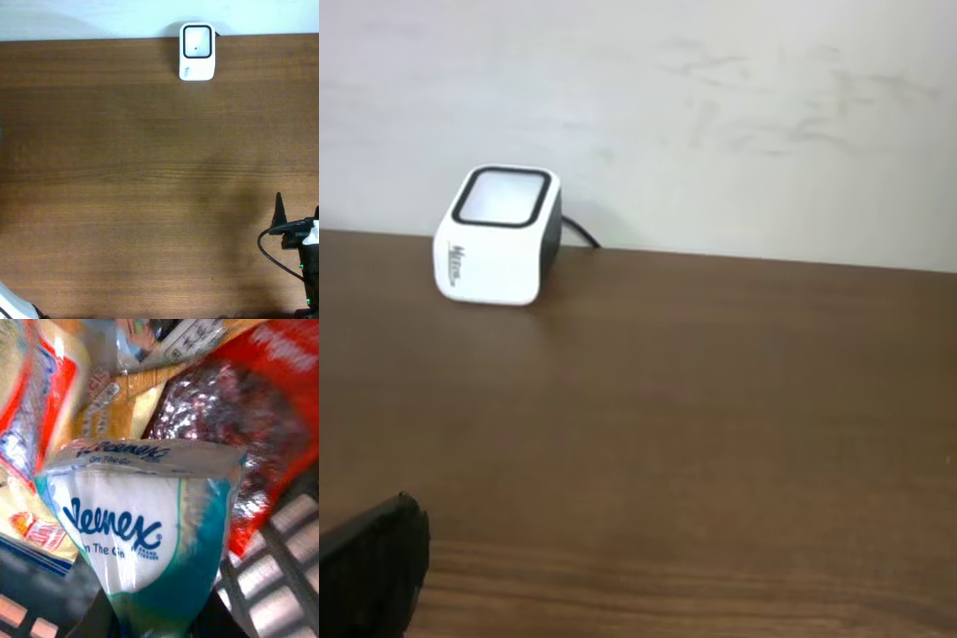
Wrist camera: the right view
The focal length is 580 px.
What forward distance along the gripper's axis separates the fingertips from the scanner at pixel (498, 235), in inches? Something like 15.4 in.
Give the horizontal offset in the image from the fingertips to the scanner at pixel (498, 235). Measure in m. I'd say 0.170 m to the left.
